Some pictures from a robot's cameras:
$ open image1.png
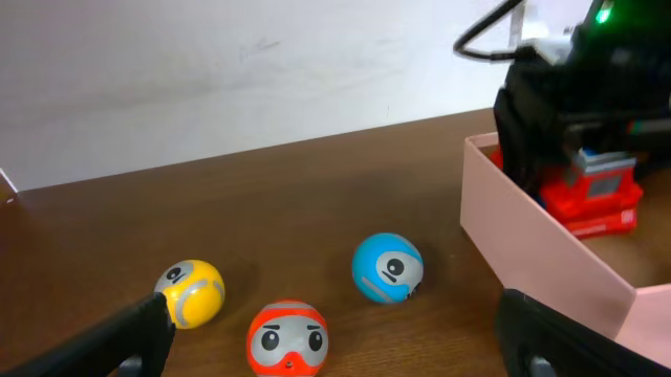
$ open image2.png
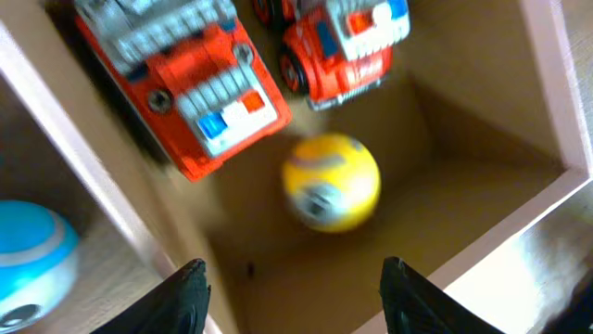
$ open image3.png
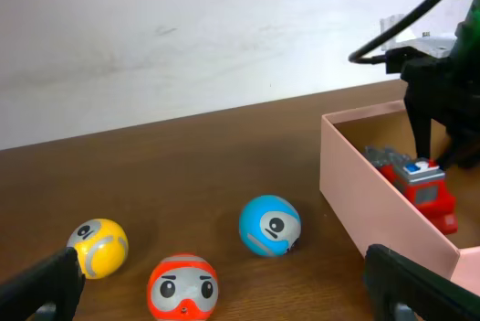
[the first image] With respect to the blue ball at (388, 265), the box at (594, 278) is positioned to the right in the frame.
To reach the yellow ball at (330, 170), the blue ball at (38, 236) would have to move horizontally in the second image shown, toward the right.
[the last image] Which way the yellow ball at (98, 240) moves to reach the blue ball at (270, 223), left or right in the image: right.
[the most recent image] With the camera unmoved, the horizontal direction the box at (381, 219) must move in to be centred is left.
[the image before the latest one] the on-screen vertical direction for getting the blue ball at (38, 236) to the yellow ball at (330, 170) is up
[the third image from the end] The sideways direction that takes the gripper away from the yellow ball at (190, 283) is right.
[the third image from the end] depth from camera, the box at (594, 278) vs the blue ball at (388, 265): closer
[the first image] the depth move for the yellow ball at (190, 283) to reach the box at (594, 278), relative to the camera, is closer
